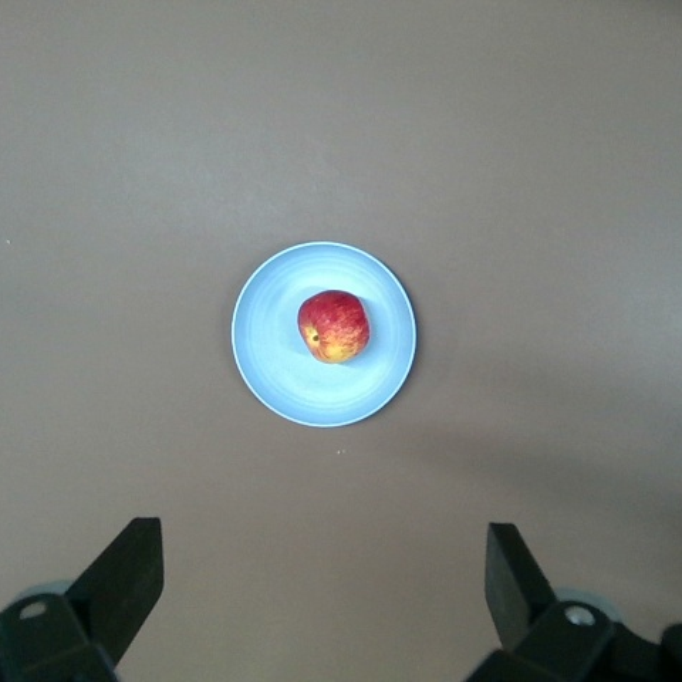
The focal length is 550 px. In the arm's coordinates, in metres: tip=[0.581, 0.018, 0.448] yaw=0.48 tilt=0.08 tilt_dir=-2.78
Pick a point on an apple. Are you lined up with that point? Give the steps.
Apple: pixel (334, 330)
Spot straight below the gripper: (384, 372)
Error right in the picture ≈ -0.046 m
Error up in the picture ≈ 0.050 m
Picture right, in the arm's axes = (cos(yaw), sin(yaw)) = (cos(0.48), sin(0.48)) = (0.887, 0.462)
Picture up, in the arm's axes = (-sin(yaw), cos(yaw)) = (-0.462, 0.887)
Move = error right * picture right + error up * picture up = -0.046 * (0.887, 0.462) + 0.050 * (-0.462, 0.887) = (-0.064, 0.023) m
New position = tip + move = (0.581, 0.018) + (-0.064, 0.023) = (0.517, 0.041) m
Distance to move = sqrt((-0.064)^2 + 0.023^2) = 0.068 m
Lined up (within 0.02 m)? 0.068 >= 0.02, so no
